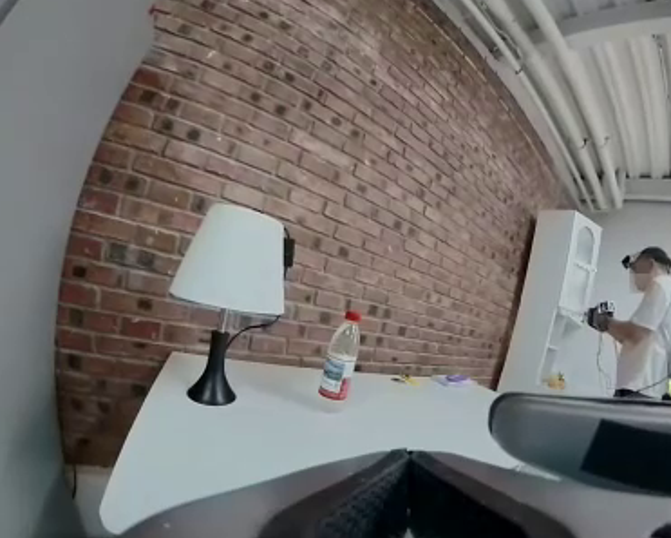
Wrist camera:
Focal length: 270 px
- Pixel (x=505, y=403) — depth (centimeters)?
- 7.9 centimeters.
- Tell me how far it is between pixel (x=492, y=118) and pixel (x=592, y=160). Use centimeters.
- 128.1 centimeters.
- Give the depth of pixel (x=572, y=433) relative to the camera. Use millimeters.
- 53 millimeters.
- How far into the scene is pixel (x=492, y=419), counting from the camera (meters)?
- 0.082 meters.
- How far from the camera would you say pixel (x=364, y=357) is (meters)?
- 1.028 meters.
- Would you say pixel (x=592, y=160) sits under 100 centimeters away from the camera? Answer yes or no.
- No.
